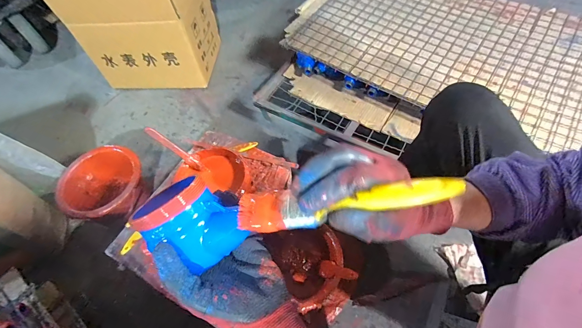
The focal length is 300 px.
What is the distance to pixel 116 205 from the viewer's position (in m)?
0.76

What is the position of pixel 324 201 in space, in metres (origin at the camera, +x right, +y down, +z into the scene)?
(0.026, 0.029, 0.227)

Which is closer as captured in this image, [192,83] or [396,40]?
[396,40]

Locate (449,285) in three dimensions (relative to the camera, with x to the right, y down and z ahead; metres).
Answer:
(0.395, 0.303, 0.742)

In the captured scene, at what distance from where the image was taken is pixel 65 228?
94.0 cm

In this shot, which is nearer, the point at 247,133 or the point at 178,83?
the point at 247,133

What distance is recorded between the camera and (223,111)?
1145mm

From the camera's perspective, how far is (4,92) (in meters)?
1.35

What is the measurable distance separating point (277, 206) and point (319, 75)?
876mm

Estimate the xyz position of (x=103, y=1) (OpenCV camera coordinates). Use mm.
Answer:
(-581, -504, 919)

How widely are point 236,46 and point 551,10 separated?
1206 millimetres

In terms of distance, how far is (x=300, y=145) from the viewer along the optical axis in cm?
103.4

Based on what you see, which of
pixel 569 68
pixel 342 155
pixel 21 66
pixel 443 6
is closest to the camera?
pixel 342 155

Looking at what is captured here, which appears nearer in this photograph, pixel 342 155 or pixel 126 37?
pixel 342 155

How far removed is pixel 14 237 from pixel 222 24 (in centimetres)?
117.7

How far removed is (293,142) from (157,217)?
78.4cm

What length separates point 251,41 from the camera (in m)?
1.36

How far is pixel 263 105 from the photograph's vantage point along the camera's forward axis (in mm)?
967

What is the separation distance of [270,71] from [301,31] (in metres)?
0.32

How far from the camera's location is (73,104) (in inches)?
48.46

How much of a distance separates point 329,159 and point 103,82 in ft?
4.58

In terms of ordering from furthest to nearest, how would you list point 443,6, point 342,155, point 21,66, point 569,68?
point 21,66 > point 443,6 > point 569,68 > point 342,155

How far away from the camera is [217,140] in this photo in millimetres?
829
